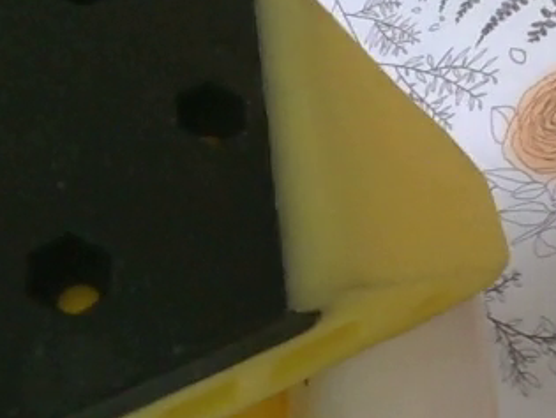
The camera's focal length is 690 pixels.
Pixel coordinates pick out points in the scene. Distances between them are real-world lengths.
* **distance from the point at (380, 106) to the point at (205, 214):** 0.025 metres
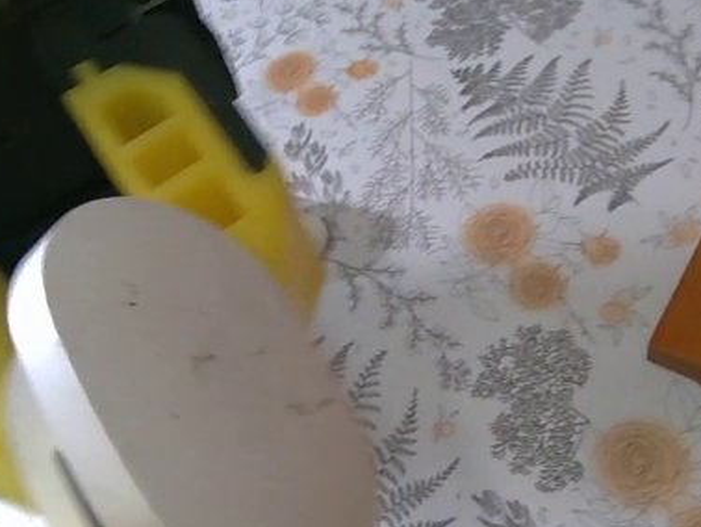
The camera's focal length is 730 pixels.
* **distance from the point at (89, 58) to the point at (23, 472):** 0.075 metres
